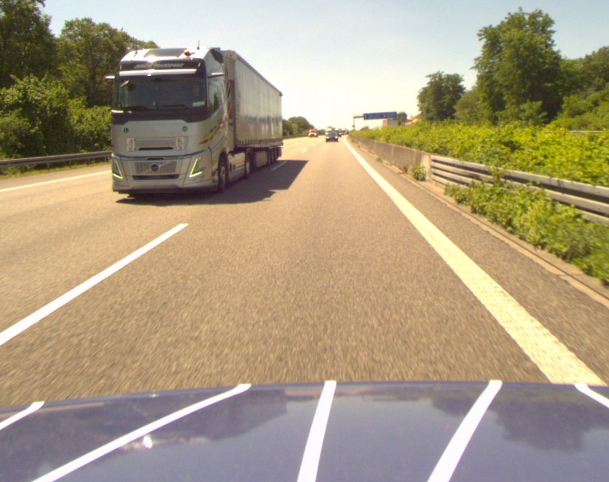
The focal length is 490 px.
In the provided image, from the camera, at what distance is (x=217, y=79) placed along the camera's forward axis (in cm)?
1151

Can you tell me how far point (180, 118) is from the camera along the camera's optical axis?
37.0ft

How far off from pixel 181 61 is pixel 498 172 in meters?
7.75

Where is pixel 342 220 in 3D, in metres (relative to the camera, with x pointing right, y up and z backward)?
(0.73, 0.42, -9.23)

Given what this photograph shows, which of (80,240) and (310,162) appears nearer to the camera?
(80,240)

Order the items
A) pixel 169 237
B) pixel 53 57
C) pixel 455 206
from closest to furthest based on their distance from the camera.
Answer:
pixel 169 237 < pixel 455 206 < pixel 53 57

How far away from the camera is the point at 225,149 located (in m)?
13.0

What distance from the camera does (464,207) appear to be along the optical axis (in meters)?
9.61

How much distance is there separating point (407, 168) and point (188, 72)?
28.9ft

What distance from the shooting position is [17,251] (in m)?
7.71

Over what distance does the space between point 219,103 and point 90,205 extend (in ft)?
13.2

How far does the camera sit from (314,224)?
8819mm

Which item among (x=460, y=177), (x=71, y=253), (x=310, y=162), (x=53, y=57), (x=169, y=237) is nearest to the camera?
(x=71, y=253)

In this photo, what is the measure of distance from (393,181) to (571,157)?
20.8ft

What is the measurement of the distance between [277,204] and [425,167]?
5.46 m

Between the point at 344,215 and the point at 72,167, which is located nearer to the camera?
the point at 344,215

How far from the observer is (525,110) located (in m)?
61.6

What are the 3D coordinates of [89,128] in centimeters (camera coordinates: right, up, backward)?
(-1466, 771, -3333)

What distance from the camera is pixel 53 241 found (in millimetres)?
8364

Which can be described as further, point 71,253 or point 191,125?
point 191,125

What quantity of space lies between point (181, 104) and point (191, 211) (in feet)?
13.5

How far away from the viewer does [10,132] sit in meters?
26.6

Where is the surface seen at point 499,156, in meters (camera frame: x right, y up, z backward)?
(3.95, 1.68, -9.50)
